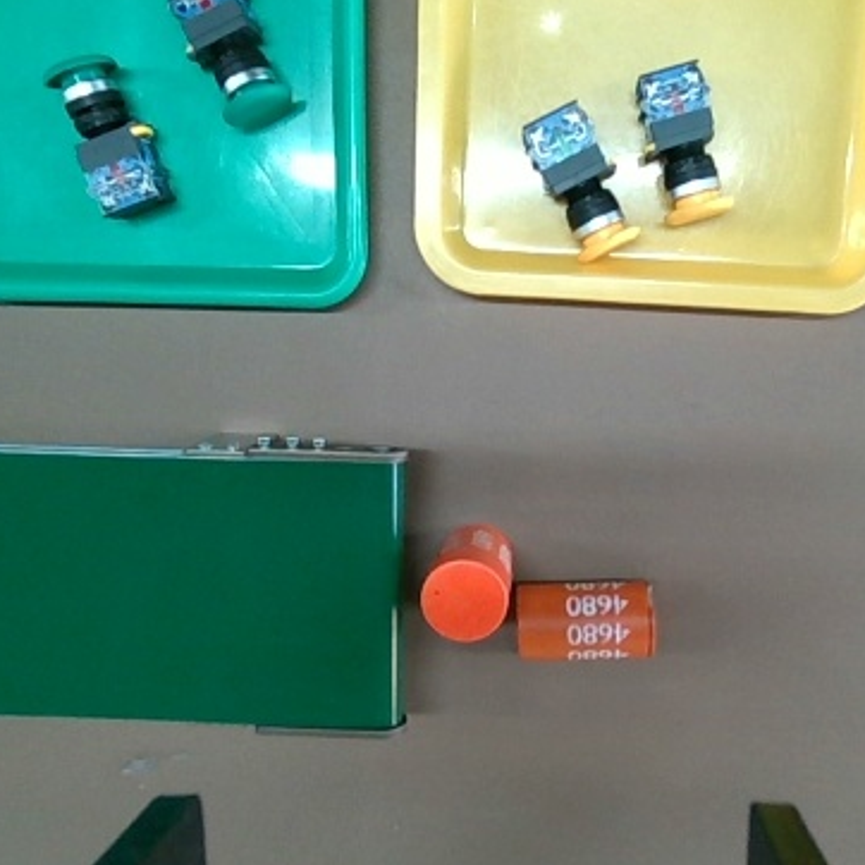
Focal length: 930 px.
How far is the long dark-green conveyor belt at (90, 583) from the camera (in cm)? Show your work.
Real span ≈ 15.1 cm
Edge pixels: (89, 718), (92, 448)
Apparent span = sqrt((92 - 89)^2 + (718 - 448)^2) = 270 px
Depth = focal length * real span / apparent span = 930 * 15.1 / 270 = 52.0 cm
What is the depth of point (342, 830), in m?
0.603
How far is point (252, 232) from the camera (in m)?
0.525
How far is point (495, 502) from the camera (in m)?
0.559
